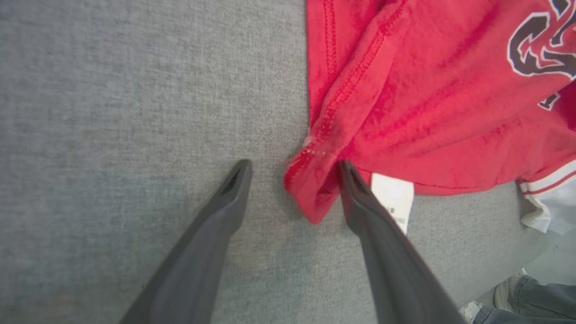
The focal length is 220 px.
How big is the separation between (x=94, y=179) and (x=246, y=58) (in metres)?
0.072

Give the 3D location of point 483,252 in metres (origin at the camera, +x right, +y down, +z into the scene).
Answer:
(0.178, 0.088, 0.198)

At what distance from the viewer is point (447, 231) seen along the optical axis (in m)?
0.169

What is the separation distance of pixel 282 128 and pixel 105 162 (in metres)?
0.067

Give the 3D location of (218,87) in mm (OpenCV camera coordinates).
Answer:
(-29, -28, 89)

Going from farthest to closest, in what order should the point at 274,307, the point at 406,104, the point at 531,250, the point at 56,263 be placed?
the point at 531,250
the point at 406,104
the point at 274,307
the point at 56,263

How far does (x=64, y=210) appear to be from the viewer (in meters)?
0.067

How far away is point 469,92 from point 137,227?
21.4cm

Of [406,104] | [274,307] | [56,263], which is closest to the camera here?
[56,263]

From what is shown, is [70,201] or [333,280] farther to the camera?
[333,280]

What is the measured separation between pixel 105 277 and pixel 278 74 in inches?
4.01

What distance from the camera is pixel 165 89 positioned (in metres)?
0.080

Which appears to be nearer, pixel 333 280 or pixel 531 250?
pixel 333 280

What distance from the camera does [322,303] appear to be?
115 millimetres

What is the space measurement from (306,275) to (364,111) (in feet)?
0.287

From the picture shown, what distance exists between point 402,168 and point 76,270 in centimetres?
15.9

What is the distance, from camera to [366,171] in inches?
4.76

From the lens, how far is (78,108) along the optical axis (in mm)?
69

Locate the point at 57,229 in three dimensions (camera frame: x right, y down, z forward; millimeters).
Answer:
(-75, 23, 67)

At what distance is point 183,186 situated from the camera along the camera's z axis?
0.084 m

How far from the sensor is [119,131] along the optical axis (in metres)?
0.074

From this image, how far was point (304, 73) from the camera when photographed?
0.107m
